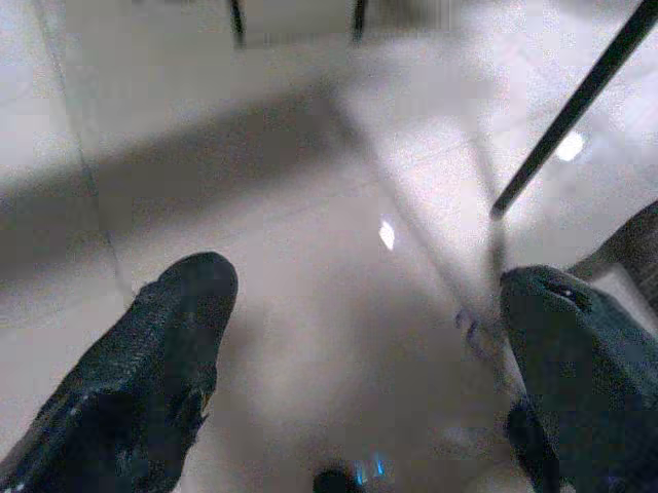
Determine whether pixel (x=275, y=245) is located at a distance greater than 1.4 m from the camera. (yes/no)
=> no
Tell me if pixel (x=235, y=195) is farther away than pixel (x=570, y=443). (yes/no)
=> yes
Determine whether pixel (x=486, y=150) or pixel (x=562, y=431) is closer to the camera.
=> pixel (x=562, y=431)
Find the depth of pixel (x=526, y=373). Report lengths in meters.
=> roughly 0.09 m
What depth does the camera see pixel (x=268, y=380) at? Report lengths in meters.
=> roughly 0.67 m
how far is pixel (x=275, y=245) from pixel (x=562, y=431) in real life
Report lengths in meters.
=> roughly 0.71 m
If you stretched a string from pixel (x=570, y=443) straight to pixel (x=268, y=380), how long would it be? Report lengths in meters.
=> roughly 0.64 m
